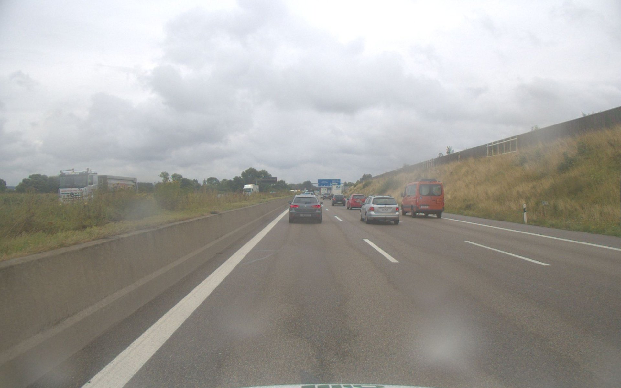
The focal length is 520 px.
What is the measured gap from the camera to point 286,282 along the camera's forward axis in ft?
29.4

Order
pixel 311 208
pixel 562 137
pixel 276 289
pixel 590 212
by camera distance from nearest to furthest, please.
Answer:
pixel 276 289 → pixel 311 208 → pixel 590 212 → pixel 562 137

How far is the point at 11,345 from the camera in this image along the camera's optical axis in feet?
12.9

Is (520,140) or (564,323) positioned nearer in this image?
(564,323)

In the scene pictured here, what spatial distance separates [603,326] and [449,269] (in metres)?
4.56

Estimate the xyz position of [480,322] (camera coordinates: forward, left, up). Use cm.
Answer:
(629, -199, -152)

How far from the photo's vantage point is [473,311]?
273 inches

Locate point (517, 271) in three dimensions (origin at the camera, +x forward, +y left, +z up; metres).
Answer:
(10.81, -4.17, -1.59)

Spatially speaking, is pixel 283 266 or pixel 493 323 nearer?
pixel 493 323

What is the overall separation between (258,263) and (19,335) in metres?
7.57

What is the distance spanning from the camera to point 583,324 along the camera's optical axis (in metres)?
6.36

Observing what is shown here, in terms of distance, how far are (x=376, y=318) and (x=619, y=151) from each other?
3651 cm

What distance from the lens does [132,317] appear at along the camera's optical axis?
6.38 metres

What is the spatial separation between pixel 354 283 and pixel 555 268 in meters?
5.05

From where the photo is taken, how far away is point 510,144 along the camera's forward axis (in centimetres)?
6490

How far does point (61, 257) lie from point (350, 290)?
4631 millimetres

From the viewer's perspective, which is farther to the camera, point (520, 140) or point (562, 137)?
point (520, 140)

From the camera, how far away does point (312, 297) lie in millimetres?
7810

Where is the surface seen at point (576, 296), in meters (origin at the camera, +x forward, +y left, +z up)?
(8.10, -4.05, -1.57)

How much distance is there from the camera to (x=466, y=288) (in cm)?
883

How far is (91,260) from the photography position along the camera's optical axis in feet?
18.1

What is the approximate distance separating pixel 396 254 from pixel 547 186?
1215 inches

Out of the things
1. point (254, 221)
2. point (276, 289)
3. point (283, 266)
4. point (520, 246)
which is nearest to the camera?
point (276, 289)
